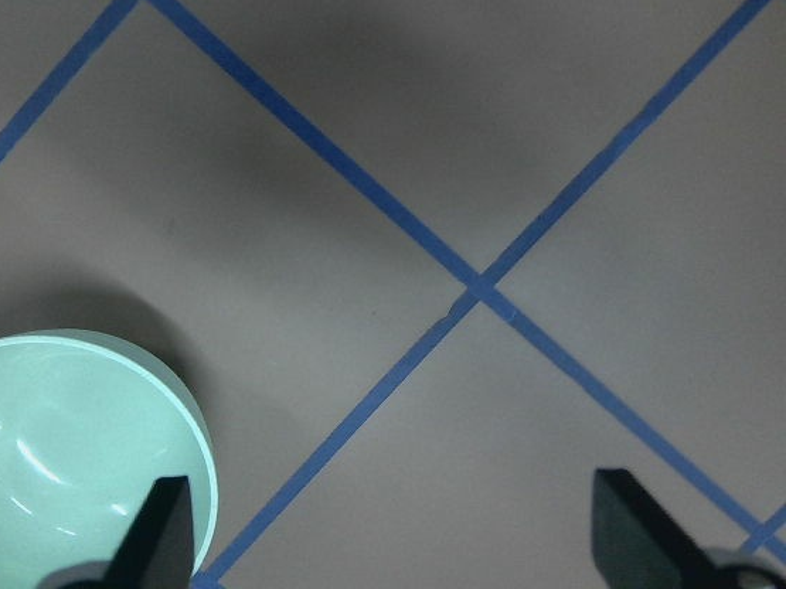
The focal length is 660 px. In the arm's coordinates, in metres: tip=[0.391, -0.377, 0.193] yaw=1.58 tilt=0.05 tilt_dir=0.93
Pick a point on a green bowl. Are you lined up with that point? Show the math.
Green bowl: at (26, 450)
Going straight down, the gripper lands at: (346, 307)
Offset right in the picture: about -0.169 m
Offset up in the picture: about -0.068 m
Picture right, in the arm's axes = (cos(yaw), sin(yaw)) = (cos(1.58), sin(1.58)) = (-0.009, 1.000)
Picture up, in the arm's axes = (-sin(yaw), cos(yaw)) = (-1.000, -0.009)
Move = offset right * picture right + offset up * picture up = -0.169 * (-0.009, 1.000) + (-0.068) * (-1.000, -0.009) = (0.070, -0.168) m
New position = tip + move = (0.391, -0.377) + (0.070, -0.168) = (0.461, -0.545) m
Distance to move = sqrt(0.070^2 + (-0.168)^2) = 0.182 m
Lined up (within 0.02 m)? 0.182 >= 0.02, so no
